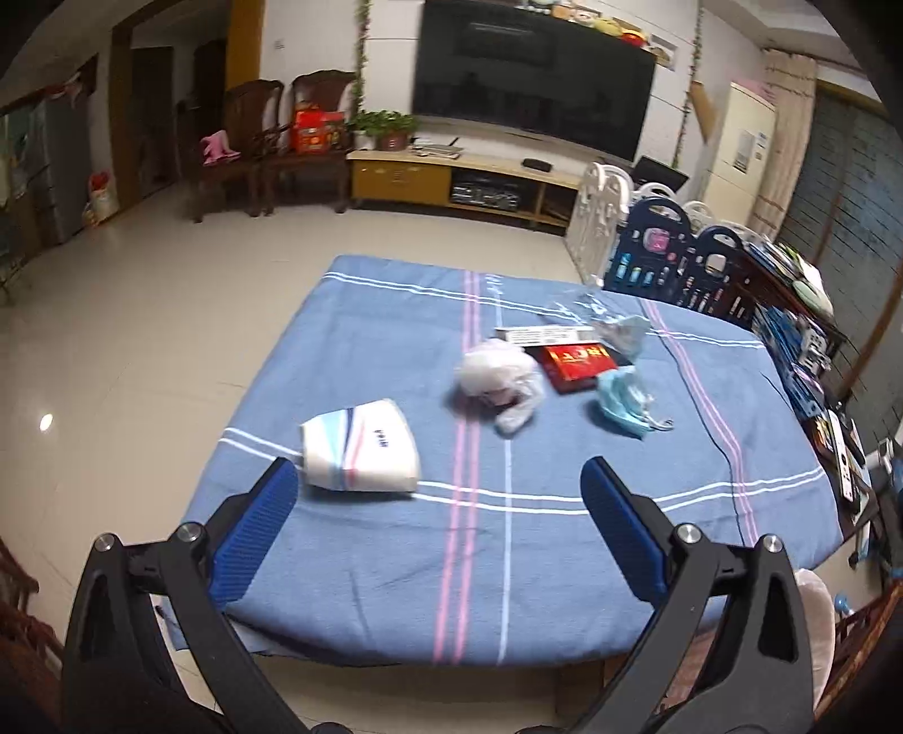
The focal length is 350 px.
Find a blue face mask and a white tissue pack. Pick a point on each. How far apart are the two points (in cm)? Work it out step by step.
Blue face mask: pixel (623, 401), depth ~ 33.3 cm
White tissue pack: pixel (360, 449), depth ~ 25.0 cm
Difference in the image plane ~ 25.8 cm
Depth difference = 33.3 - 25.0 = 8.3 cm
Distance = sqrt(difference in the image plane**2 + depth difference**2) = sqrt(25.8**2 + 8.3**2) = 27.1 cm
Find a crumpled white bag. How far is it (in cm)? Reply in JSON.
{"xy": [496, 376], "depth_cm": 31.0}
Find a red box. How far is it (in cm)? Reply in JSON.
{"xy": [575, 365], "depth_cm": 37.7}
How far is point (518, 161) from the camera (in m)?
2.085
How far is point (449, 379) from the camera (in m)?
0.369
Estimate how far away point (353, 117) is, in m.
1.916
